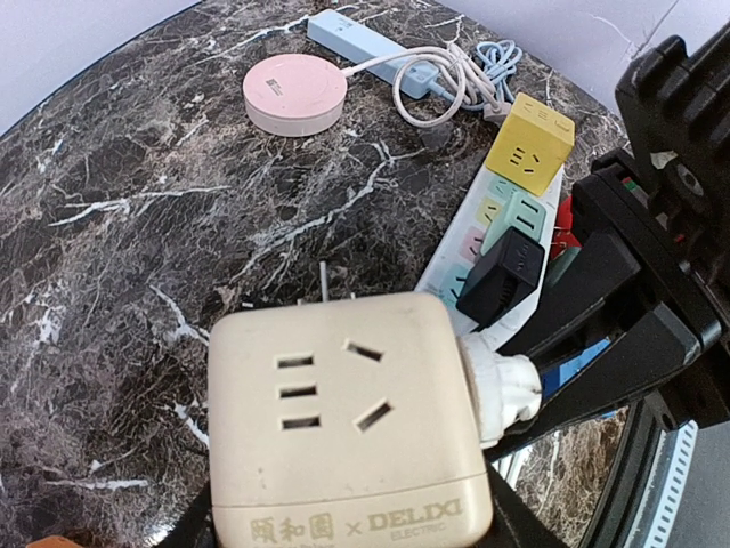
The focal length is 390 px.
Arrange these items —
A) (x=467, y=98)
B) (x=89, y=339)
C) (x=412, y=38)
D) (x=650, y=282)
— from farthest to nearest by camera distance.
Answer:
(x=412, y=38)
(x=467, y=98)
(x=89, y=339)
(x=650, y=282)

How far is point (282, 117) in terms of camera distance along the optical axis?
32.5 centimetres

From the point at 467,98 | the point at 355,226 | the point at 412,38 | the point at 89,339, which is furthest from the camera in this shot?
the point at 412,38

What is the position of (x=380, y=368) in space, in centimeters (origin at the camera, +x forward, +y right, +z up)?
(7.7, 0.5, -1.9)

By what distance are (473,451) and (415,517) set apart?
18 millimetres

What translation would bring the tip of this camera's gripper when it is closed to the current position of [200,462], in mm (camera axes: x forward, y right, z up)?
(134, -105, -70)

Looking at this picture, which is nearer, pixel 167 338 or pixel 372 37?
pixel 167 338

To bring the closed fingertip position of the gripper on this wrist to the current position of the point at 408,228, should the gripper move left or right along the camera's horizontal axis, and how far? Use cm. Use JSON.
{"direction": "right", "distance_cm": 4.4}

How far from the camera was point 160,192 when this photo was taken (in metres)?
0.303

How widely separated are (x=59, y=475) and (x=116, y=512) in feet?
0.168

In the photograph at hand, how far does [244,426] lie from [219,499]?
0.051ft

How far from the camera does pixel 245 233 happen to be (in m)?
0.301

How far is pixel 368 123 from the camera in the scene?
37.7 cm

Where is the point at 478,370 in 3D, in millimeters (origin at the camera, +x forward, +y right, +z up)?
(88, 29, -23)

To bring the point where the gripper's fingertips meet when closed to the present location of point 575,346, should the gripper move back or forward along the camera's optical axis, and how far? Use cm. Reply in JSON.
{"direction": "forward", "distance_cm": 3.5}

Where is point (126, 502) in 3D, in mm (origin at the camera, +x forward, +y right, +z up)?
(203, -155, -154)

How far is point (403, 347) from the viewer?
0.080m

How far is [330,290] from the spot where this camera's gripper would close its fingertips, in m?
0.209

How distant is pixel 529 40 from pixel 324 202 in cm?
54.9

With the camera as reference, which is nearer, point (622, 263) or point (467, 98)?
point (622, 263)

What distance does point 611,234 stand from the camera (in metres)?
0.122

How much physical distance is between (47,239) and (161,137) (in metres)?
0.143

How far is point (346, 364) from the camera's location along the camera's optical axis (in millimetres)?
78

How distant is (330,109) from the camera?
0.337 metres

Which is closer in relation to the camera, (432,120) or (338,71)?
(338,71)

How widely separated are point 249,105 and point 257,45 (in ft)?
0.468

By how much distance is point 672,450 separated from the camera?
0.286 m
